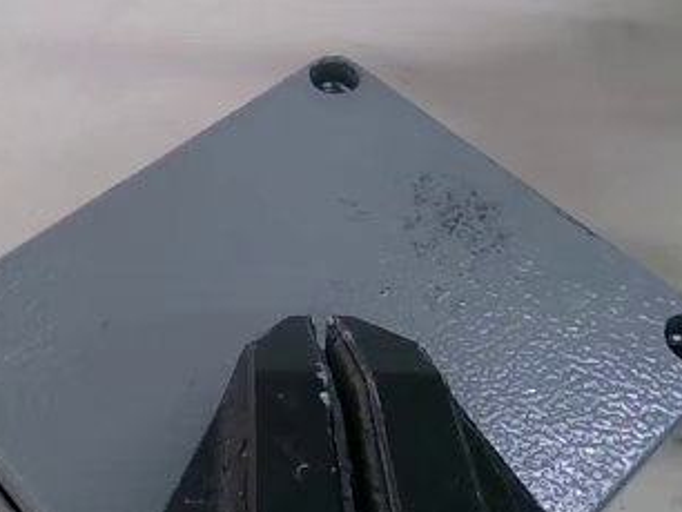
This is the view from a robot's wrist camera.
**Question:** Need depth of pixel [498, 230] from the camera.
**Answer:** about 125mm

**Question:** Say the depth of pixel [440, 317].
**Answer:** about 115mm

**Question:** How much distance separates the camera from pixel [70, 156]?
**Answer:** about 186mm

